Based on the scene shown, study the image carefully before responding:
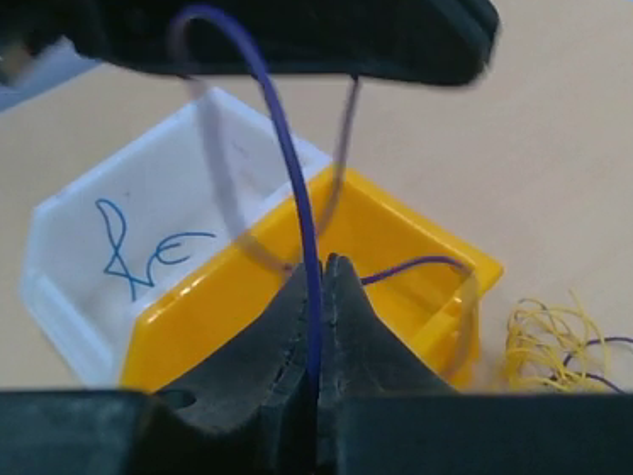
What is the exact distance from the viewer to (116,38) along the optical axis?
0.140m

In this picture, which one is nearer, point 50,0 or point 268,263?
point 50,0

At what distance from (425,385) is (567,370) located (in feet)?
1.025

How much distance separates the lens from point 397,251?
1.217 ft

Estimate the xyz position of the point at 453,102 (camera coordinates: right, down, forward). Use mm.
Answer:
(108, -105, 514)

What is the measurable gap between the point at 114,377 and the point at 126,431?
330mm

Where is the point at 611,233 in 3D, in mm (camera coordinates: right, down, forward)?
(184, -3, 410)

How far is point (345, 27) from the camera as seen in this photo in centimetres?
13.3

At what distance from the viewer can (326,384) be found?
81 millimetres

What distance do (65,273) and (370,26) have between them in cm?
33.2

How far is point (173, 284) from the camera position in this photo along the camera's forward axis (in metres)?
0.343

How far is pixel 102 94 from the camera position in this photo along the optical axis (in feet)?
1.996

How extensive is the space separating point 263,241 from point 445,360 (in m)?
0.112

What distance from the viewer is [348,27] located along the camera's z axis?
5.23 inches

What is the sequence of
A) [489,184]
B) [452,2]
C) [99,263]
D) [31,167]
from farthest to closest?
[31,167], [489,184], [99,263], [452,2]

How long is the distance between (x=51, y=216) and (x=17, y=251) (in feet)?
0.381

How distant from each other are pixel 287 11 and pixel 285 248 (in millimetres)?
248

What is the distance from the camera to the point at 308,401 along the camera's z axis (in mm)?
76

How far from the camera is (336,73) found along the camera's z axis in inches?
5.58

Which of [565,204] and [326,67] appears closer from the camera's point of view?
[326,67]

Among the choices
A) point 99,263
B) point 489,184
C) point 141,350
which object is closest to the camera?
point 141,350

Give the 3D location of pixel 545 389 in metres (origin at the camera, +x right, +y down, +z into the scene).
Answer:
(0.122, 0.080, 0.356)

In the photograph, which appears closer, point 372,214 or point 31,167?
point 372,214
